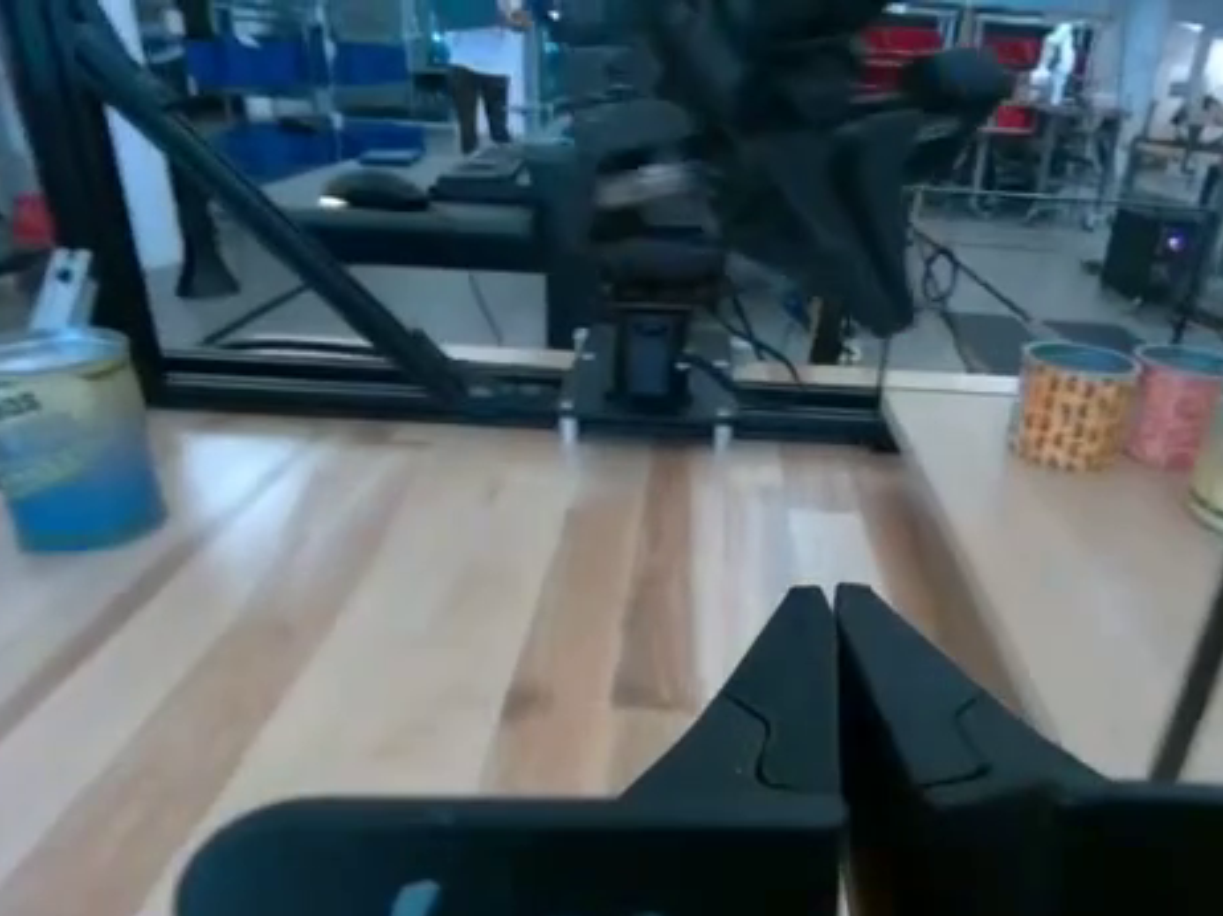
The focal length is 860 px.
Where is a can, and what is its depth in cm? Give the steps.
Pixel: (48, 379)
Edges: (35, 333), (95, 547)
Apparent size = sqrt((95 - 35)**2 + (547 - 333)**2) = 222 px
True size ~ 10.9 cm
Depth = focal length * true size / apparent size = 860 * 10.9 / 222 = 42.2 cm
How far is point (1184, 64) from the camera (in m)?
3.775
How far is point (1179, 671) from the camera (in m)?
0.328
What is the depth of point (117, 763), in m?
0.309
